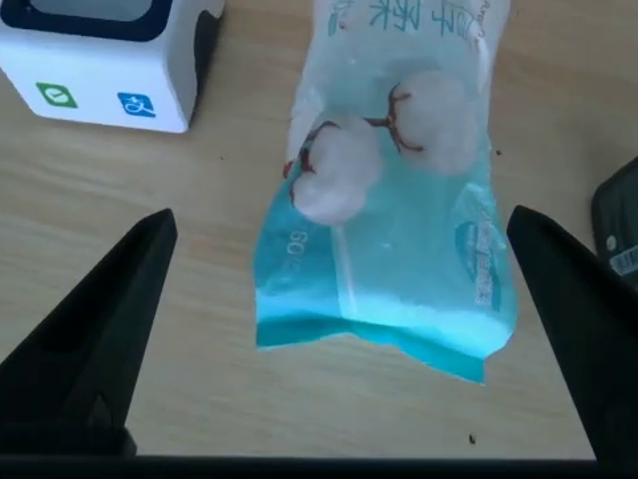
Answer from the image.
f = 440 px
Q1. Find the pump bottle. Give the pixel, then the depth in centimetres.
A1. No pump bottle visible.

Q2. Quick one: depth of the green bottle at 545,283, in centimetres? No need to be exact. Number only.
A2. Not in view.

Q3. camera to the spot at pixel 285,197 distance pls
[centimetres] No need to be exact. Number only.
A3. 18

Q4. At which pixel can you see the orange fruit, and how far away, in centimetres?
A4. No orange fruit in this image.

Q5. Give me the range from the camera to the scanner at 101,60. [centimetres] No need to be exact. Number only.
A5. 21

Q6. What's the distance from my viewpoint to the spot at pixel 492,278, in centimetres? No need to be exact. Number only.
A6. 17

